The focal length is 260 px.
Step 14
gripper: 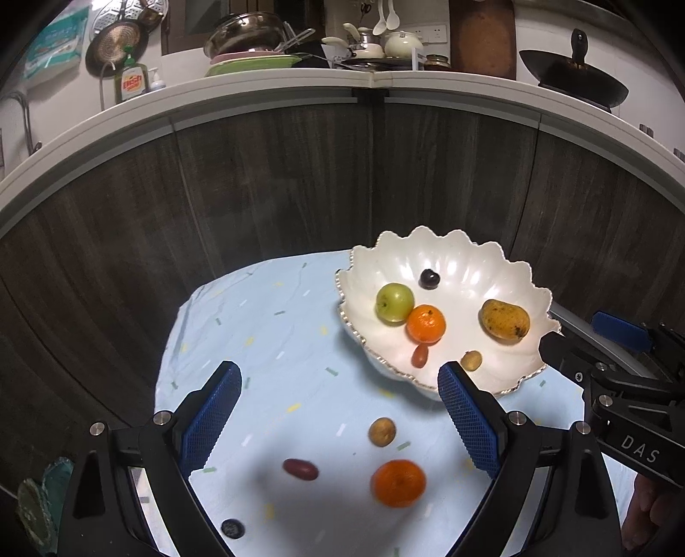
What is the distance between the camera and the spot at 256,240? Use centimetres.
It's 50.4 centimeters away.

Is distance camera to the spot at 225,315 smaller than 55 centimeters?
yes

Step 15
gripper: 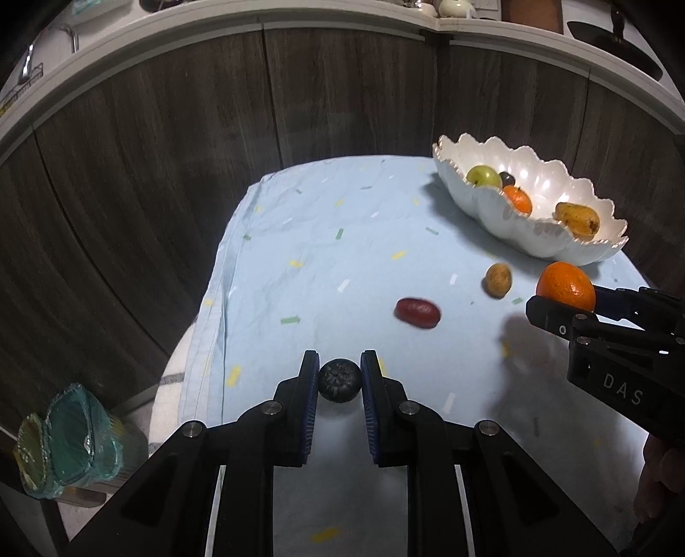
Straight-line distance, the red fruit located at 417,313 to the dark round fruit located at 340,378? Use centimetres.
~9.2 centimeters

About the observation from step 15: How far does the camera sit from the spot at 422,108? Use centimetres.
Looks like 52.4 centimeters.

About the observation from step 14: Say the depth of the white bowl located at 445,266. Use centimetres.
I'd estimate 38.9 centimeters.

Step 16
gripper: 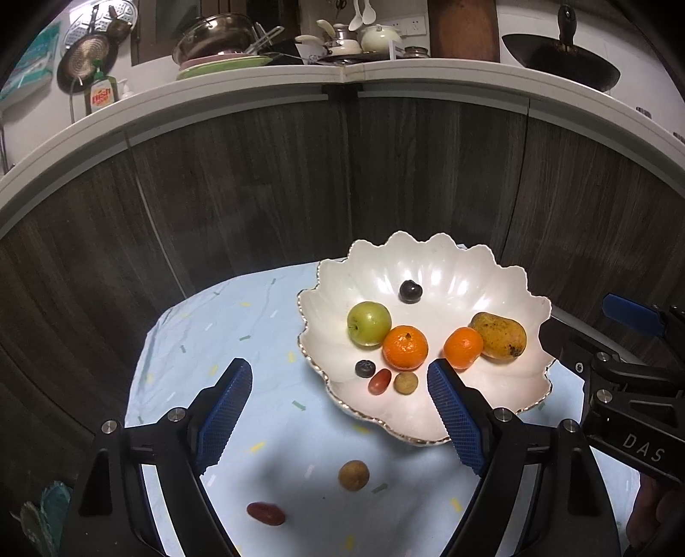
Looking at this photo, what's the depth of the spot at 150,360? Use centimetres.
About 28.1 centimeters.

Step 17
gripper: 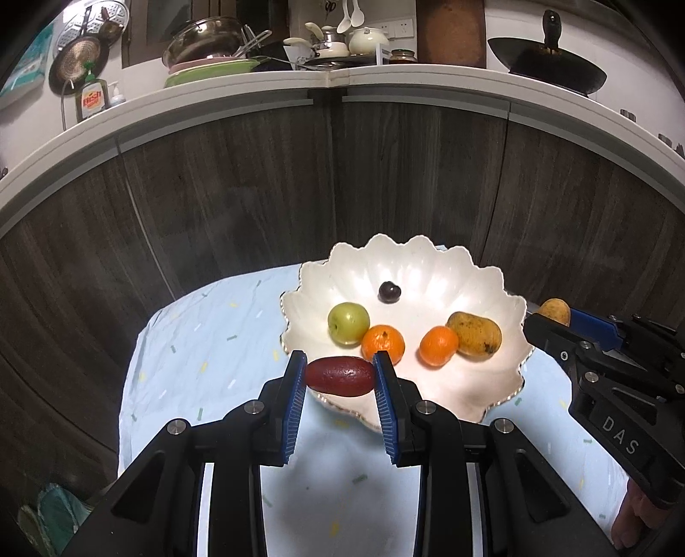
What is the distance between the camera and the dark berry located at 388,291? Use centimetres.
The dark berry located at 388,291 sits about 34.9 centimeters away.

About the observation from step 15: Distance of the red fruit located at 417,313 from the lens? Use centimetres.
The camera is 17.7 centimeters from the red fruit located at 417,313.

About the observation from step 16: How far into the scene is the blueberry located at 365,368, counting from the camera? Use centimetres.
I'd estimate 25.7 centimeters.

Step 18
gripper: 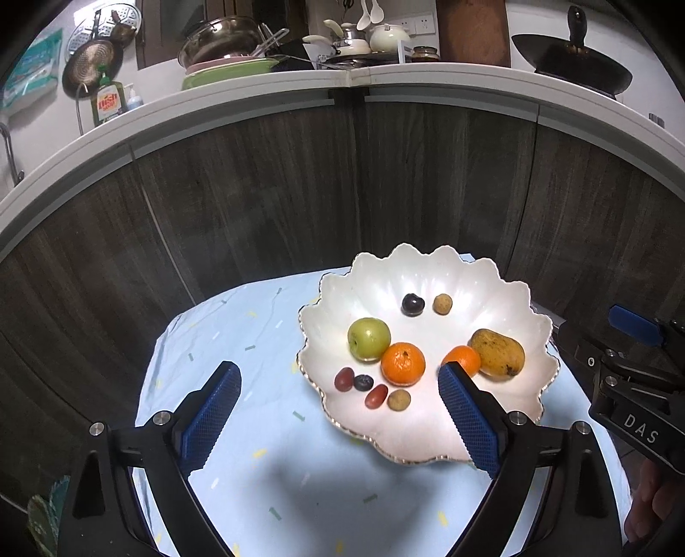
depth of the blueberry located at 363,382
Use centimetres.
The depth is 26.3 centimeters.

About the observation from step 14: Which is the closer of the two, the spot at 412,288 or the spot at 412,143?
The spot at 412,288 is closest.

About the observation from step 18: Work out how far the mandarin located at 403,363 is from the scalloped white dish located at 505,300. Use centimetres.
Straight line: 16.9 centimeters.

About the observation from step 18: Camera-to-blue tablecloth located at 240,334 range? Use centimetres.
Close to 34.8 centimeters.

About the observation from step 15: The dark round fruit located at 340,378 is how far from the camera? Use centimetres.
The depth is 10.5 centimeters.

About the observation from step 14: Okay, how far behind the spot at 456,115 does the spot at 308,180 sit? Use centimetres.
Around 13.2 centimeters deeper.

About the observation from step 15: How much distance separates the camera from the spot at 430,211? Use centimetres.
Maybe 29.0 centimeters.

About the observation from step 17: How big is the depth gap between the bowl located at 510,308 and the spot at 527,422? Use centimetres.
6.6 centimeters more distance.

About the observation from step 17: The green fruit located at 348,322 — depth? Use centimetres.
Somewhere near 28.5 centimeters.

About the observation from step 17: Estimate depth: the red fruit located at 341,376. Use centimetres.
Its depth is about 10.8 centimeters.

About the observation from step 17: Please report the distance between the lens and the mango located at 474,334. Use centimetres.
The mango located at 474,334 sits about 26.3 centimeters away.

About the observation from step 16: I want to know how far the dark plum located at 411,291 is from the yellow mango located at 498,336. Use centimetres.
I'd say 12.7 centimeters.

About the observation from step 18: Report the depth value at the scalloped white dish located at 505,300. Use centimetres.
That's 29.3 centimeters.

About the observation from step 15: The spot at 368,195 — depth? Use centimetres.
About 31.6 centimeters.

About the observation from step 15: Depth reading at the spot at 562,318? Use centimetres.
Depth: 10.5 centimeters.

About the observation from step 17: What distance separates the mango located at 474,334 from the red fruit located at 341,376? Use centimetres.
About 21.6 centimeters.

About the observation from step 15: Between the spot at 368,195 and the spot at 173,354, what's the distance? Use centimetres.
Approximately 27.9 centimeters.

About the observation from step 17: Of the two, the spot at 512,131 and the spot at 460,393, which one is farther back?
The spot at 512,131 is more distant.

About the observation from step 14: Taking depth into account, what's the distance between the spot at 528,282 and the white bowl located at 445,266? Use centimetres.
My estimate is 13.4 centimeters.

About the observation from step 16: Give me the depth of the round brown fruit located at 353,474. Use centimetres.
It's about 17.4 centimeters away.

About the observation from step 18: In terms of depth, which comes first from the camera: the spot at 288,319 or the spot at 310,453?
Looks like the spot at 310,453.

